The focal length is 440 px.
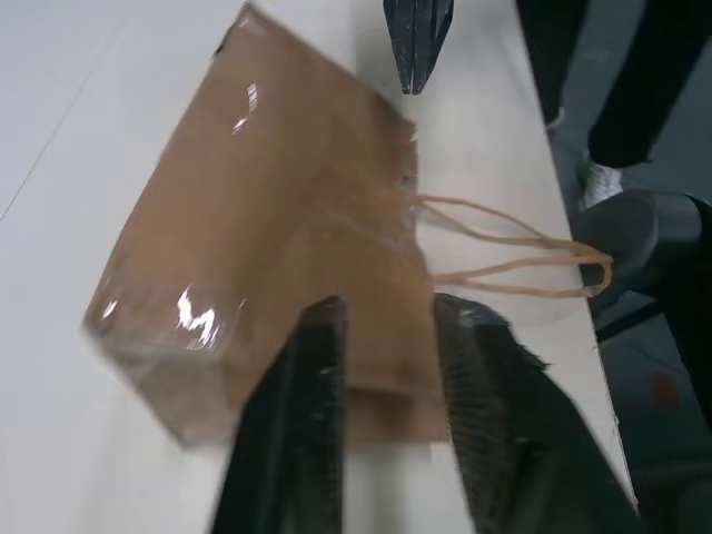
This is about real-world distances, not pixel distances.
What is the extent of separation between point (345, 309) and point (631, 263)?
15.35 inches

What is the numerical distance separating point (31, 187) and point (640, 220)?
0.501 m

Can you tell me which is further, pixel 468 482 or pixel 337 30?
pixel 337 30

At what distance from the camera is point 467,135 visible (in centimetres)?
29.5

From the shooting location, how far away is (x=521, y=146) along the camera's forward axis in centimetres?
28.8

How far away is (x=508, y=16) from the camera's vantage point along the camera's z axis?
0.361 m

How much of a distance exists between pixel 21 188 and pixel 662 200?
1.731ft

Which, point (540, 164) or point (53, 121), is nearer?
point (540, 164)

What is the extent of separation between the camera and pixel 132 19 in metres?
0.430

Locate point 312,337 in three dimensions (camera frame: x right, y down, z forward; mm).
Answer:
(-8, 12, 79)

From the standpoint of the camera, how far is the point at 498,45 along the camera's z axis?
13.51 inches

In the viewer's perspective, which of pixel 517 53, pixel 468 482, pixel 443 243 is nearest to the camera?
pixel 468 482

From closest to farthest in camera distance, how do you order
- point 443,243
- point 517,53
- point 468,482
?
point 468,482 → point 443,243 → point 517,53

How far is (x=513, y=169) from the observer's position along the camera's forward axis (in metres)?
0.277

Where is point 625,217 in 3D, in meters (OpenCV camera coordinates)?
(0.251, -0.049, 0.406)

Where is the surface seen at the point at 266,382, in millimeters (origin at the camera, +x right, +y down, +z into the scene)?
(-15, 19, 73)

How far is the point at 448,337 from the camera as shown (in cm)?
8.6

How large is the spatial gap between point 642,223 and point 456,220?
239mm

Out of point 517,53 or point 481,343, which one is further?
point 517,53

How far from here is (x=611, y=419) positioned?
0.194 meters

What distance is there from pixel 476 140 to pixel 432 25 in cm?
12.6

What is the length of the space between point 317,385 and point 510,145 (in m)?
0.264

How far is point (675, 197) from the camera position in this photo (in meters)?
0.399
